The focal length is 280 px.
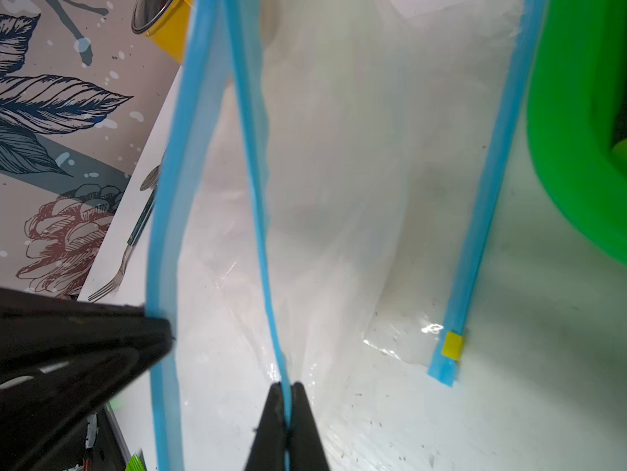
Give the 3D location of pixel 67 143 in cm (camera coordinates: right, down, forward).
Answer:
(-46.2, -16.0, 48.8)

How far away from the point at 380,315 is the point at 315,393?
0.075m

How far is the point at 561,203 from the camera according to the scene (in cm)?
10.0

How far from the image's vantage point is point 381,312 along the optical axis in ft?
0.698

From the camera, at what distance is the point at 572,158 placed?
0.328 ft

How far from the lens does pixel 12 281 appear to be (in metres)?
0.478

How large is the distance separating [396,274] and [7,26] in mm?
657

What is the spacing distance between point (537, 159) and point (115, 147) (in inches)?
26.42

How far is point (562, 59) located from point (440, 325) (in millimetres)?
139

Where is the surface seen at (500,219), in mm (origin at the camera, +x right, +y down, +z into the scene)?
(117, -10, 192)

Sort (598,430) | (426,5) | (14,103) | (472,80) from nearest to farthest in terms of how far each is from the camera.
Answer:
(598,430), (472,80), (426,5), (14,103)

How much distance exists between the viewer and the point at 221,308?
298 millimetres

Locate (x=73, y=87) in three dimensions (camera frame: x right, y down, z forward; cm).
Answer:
(-43.7, -25.1, 47.4)

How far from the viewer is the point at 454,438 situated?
6.79 inches

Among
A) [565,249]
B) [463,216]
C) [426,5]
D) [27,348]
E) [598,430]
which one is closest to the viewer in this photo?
[27,348]

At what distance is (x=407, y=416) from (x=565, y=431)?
7.5cm

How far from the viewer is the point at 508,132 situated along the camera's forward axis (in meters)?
0.203

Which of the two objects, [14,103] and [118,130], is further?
[118,130]

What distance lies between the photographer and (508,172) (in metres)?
0.197

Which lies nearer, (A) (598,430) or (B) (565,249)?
(A) (598,430)

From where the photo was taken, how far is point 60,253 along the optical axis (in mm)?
522

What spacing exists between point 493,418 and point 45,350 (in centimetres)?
20.8
